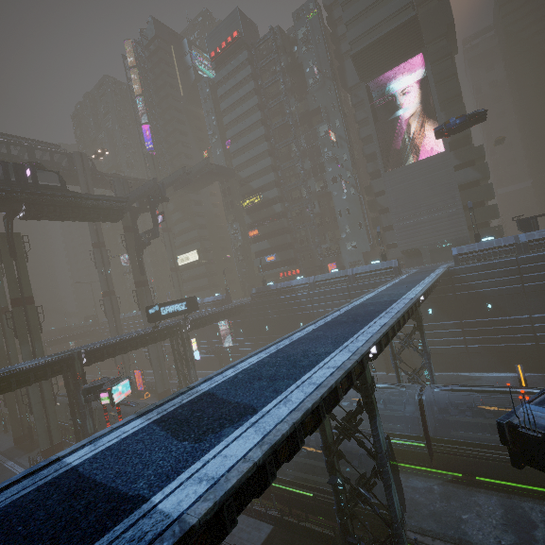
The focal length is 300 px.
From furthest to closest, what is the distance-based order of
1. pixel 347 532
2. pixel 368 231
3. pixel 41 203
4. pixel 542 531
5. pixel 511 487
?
1. pixel 368 231
2. pixel 41 203
3. pixel 511 487
4. pixel 542 531
5. pixel 347 532

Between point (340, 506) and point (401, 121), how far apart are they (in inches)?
2681

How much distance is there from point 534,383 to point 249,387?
3364 cm

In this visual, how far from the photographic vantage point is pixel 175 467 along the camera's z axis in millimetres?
5312

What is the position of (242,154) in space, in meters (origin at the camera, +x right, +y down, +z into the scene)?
(-6.18, -23.86, 61.19)

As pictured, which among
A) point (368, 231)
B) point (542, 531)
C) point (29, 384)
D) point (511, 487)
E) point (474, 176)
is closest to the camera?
point (542, 531)

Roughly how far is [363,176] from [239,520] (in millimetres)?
59186

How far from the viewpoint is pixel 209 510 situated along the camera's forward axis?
13.4 ft

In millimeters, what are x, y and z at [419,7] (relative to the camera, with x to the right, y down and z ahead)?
(21886, -39481, 45761)

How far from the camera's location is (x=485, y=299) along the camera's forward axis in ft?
108

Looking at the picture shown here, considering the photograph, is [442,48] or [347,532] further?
[442,48]

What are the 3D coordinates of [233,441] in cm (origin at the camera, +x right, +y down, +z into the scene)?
(-75, 326, 579)

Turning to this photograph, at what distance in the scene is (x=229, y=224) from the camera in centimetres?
6654

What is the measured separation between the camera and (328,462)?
14.4 meters

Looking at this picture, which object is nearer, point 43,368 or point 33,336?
point 43,368

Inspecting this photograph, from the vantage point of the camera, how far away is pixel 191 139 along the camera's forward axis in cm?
7745

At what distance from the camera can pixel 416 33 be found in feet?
138

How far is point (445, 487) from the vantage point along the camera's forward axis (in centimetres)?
2043

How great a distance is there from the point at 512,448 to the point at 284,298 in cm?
3835

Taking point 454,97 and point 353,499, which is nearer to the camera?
point 353,499

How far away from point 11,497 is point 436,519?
870 inches

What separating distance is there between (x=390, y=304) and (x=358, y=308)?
1.93m

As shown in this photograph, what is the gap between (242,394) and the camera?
8206 millimetres
